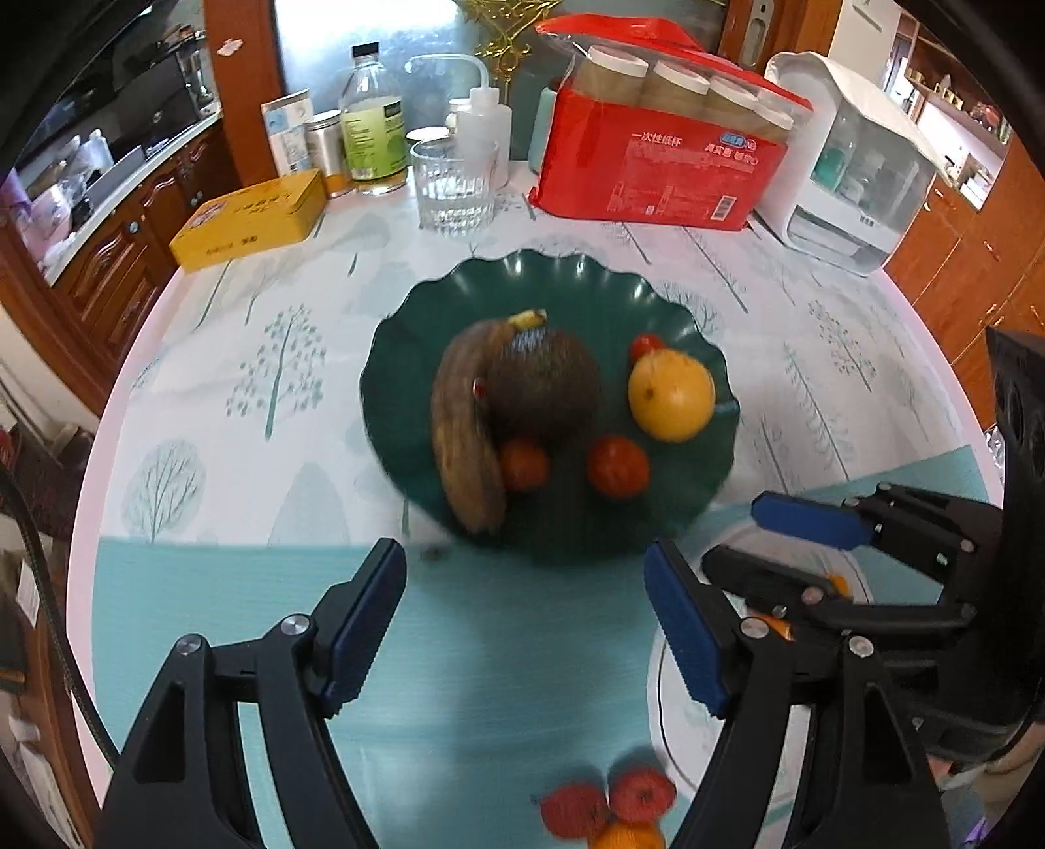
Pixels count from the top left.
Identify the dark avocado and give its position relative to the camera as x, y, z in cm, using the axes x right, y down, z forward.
(1.1, -3.0, 19.4)
